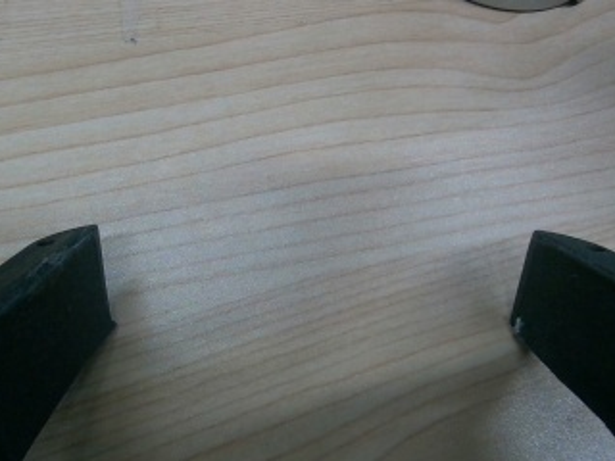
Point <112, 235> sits 10cm from the camera.
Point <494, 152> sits 12cm from the camera.
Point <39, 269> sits 6cm from the camera.
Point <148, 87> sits 12cm from the camera.
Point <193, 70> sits 13cm from the camera.
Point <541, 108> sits 13cm from the camera.
